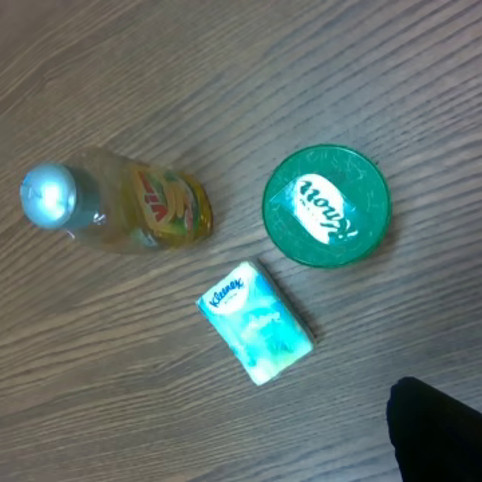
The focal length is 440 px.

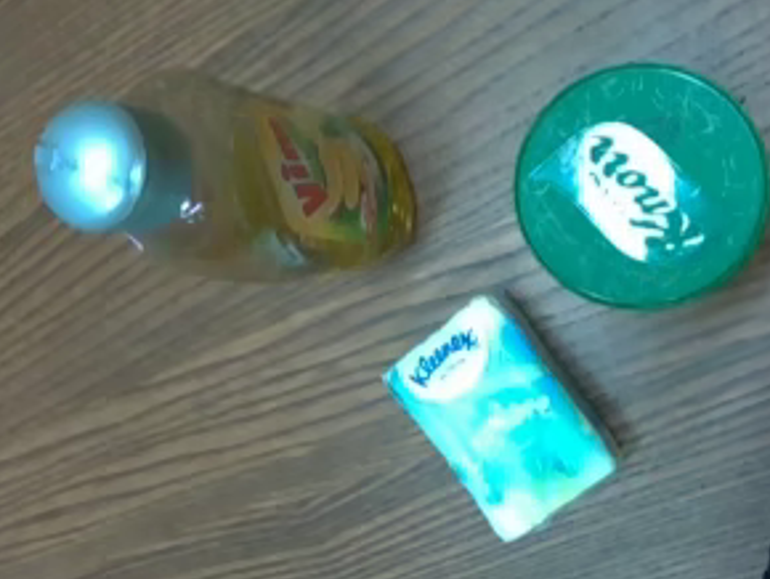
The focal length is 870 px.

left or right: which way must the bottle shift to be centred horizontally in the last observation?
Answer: right
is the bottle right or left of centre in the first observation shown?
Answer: left
